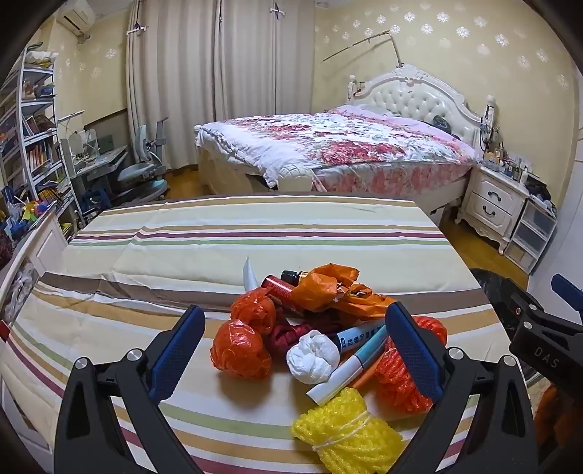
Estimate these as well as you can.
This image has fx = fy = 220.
the white paper wad near (313, 356)–the crumpled orange bag near (328, 287) distance (mm) ... 56
the floral quilt near (328, 145) vs the spot at pixel (332, 120) closest ... floral quilt near (328, 145)
the striped tablecloth near (182, 237)/the spot at pixel (141, 156) closer to camera ... striped tablecloth near (182, 237)
lens-to-spot at pixel (161, 326) distance (mm) ... 199
true distance the desk chair near (142, 171) to the floral quilt near (328, 145) (mm) ... 1838
depth to the crumpled orange bag near (328, 287) (mm) ... 175
farther one between the spot at pixel (213, 76) and the red can near (278, 284) ... spot at pixel (213, 76)
true distance the spot at pixel (213, 76) to the striped tablecloth near (182, 237) (mm) ... 2712
